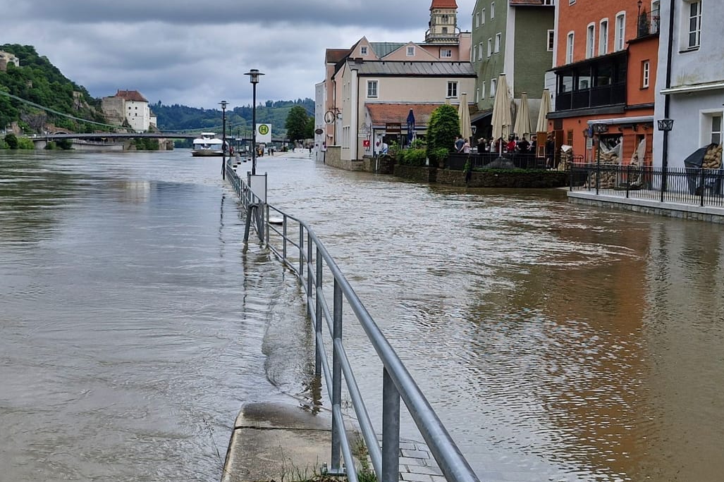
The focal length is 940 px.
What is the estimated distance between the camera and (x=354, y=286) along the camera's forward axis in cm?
1194

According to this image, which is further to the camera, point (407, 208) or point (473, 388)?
point (407, 208)

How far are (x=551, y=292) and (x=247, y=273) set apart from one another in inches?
161

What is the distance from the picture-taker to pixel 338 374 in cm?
455

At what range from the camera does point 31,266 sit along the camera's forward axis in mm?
12933

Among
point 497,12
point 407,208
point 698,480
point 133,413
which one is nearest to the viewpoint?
point 698,480

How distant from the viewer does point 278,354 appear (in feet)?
25.9

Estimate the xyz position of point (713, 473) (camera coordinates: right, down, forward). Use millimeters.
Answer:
(1870, 1236, 5090)

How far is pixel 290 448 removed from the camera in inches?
193

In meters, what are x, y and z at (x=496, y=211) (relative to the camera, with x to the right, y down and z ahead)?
(3.65, -0.81, 25.67)

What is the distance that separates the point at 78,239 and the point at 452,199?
1592 cm

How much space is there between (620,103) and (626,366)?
32.3m

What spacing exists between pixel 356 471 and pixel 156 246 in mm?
12871

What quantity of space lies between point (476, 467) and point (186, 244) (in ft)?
39.2

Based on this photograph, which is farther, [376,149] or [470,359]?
[376,149]

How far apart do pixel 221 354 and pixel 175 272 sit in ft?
16.8

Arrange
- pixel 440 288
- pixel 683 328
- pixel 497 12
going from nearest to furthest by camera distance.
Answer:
pixel 683 328 < pixel 440 288 < pixel 497 12

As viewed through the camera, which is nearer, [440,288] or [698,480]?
[698,480]

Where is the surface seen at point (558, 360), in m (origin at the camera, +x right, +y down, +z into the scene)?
(1.63, 0.99, 7.87)

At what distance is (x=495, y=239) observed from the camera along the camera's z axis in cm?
1804

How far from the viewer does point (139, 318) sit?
9.23m

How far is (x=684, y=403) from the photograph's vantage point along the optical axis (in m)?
6.54

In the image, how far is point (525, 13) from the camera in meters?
57.5
